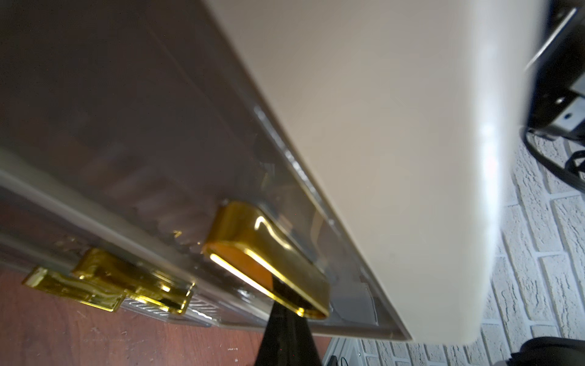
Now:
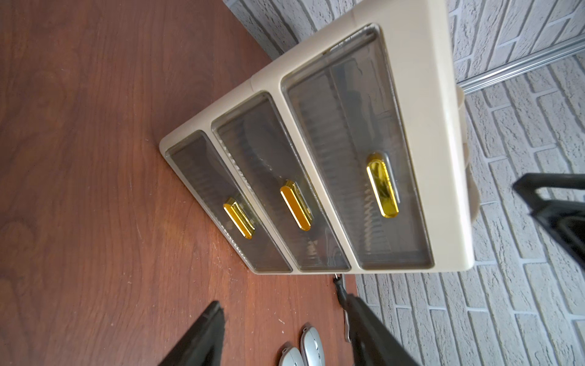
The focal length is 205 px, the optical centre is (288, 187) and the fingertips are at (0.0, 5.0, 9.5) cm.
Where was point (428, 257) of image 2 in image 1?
[401, 332]
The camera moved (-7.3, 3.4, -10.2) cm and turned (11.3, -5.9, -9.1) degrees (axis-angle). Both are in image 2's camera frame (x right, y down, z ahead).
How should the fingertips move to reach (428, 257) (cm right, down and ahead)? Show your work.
Match in image 1: (401, 332)
Lens distortion: small
Corrected for the turn = (401, 332) rotated by (-11.3, 5.9, 9.1) degrees = (422, 442)
Shift in y = 442 - 257 = 185 px
Pixels from centre = 442 - 187 = 255 px
Depth = (focal length * move down - pixels from centre * move ahead) / shift = (205 * 3.4 - 255 * (-10.2)) / 185 = (697 - (-2601)) / 185 = 3298 / 185 = 17.8 cm
Right of the camera ~ 12.2 cm
Down from the camera ~ 5.7 cm
From the fingertips = (right, down, depth) - fingertips = (12.2, 5.7, 17.8) - (0.0, 5.0, 9.5) = (12.2, 0.7, 8.3) cm
Between the fingers? no
